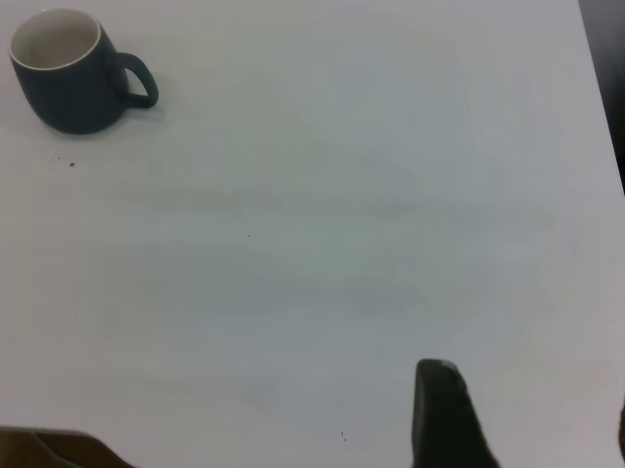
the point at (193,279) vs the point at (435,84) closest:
point at (193,279)
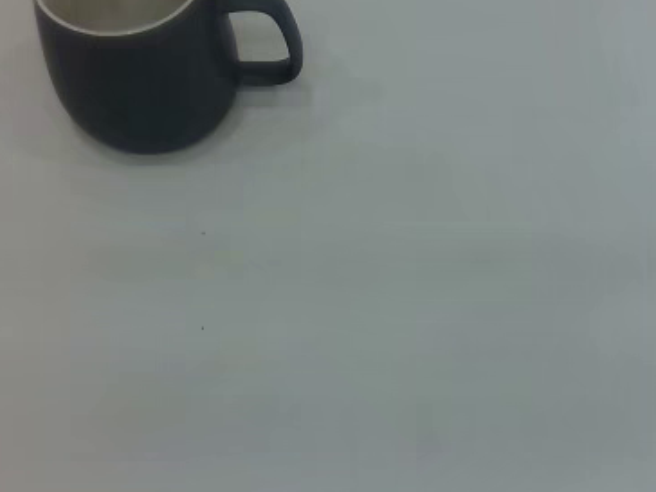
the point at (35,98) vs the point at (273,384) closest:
point at (273,384)
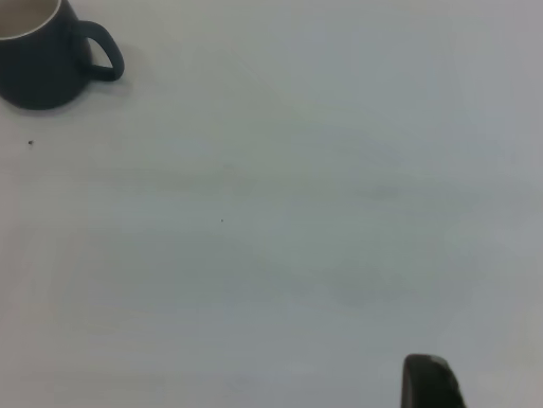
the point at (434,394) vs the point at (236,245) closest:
point at (434,394)
